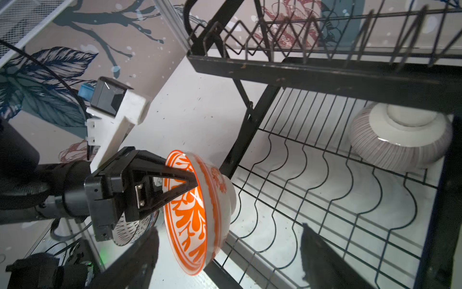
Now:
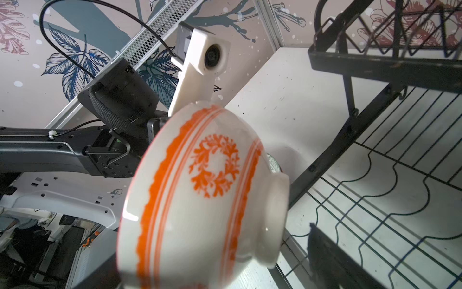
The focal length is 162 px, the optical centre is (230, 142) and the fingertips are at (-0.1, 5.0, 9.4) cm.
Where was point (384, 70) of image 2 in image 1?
[239, 71]
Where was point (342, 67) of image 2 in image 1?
[213, 69]
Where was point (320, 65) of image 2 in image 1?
[199, 68]
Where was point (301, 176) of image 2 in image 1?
[221, 169]
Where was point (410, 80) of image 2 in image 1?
[255, 77]
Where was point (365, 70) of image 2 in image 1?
[229, 71]
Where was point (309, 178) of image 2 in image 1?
[228, 169]
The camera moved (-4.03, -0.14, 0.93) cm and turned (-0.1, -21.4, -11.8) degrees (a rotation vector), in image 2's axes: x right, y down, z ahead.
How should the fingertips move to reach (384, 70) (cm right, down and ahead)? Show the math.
Match in image 1: (239, 71)
Lens distortion: small
Without the rotation = (239, 71) rotated by (0.1, 21.4, 11.8) degrees = (321, 73)
Shift in x = 321 - 384 = -63 px
Pixels from centre = 321 - 230 = 91 px
Depth = (focal length * move right - pixels from centre * move ahead) / shift = (162 * (-4.03) - 91 * 0.93) / (-63) = (-652.86 - 84.63) / (-63) = -737.49 / (-63) = 11.7 cm
Right of the camera ≈ 11.1 cm
Down from the camera ≈ -4.8 cm
From the fingertips = (right, down, depth) - fingertips = (11.1, -4.8, 11.7) - (-0.1, 5.0, 9.4) = (11.2, -9.8, 2.3) cm
Between the fingers? no
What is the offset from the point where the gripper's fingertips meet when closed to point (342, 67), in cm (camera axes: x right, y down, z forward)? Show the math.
Match in image 1: (213, 69)
Lens distortion: small
Without the rotation = (213, 69) rotated by (0.1, 21.4, 11.8) degrees = (291, 69)
Shift in x = 291 - 342 = -51 px
Pixels from centre = 291 - 230 = 61 px
Depth = (focal length * move right - pixels from centre * move ahead) / shift = (162 * (-4.03) - 61 * 0.93) / (-51) = (-652.86 - 56.73) / (-51) = -709.59 / (-51) = 13.9 cm
Right of the camera ≈ 9.6 cm
Down from the camera ≈ -6.0 cm
From the fingertips = (right, down, depth) - fingertips = (9.6, -6.0, 13.9) - (-0.1, 5.0, 9.4) = (9.7, -11.0, 4.5) cm
Between the fingers? no
